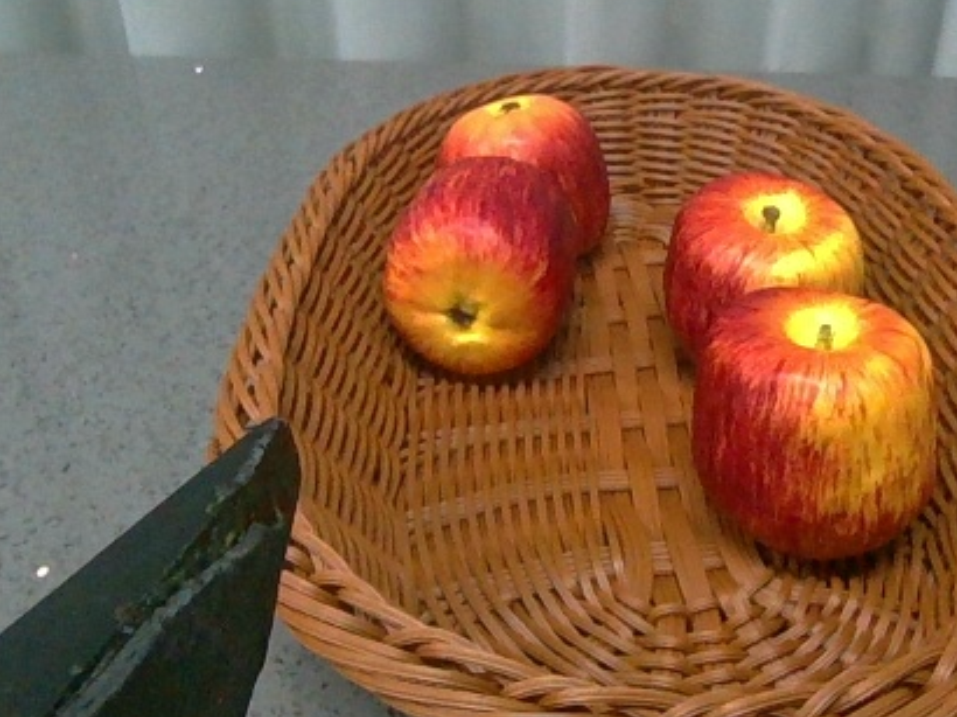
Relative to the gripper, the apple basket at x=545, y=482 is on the left.
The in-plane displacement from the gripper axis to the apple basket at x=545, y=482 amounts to 0.02 metres left and 0.14 metres down.
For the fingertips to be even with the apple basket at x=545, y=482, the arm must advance 0.13 metres.
